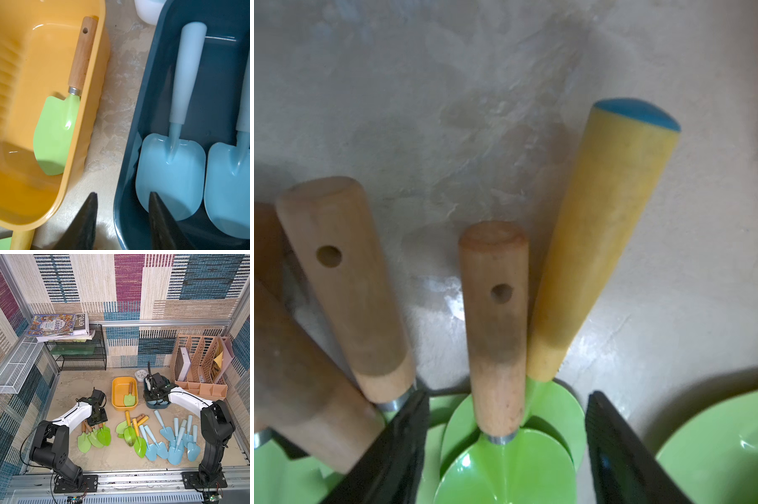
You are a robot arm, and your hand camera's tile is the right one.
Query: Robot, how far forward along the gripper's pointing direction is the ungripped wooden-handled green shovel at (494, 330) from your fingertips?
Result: 0.3 in
